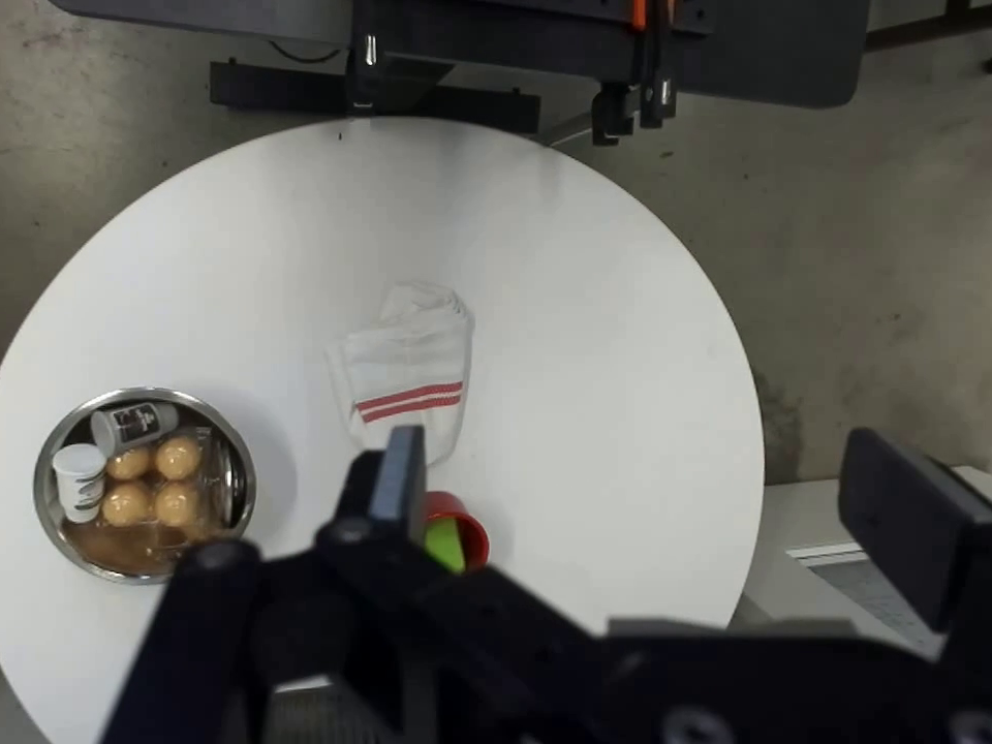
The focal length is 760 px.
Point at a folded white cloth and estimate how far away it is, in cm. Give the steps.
Location: (408, 361)
Edges: (388, 435), (415, 283)
Apparent span = sqrt((415 - 388)^2 + (435 - 283)^2) = 154 px
Physical span: about 17.4 cm
Depth = focal length * physical span / apparent span = 760 * 17.4 / 154 = 85.9 cm
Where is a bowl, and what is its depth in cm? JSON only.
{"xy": [243, 465], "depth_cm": 76.6}
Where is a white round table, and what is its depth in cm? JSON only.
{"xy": [598, 361], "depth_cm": 89.9}
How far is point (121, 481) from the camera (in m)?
0.776
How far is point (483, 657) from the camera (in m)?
0.084
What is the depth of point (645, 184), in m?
1.624
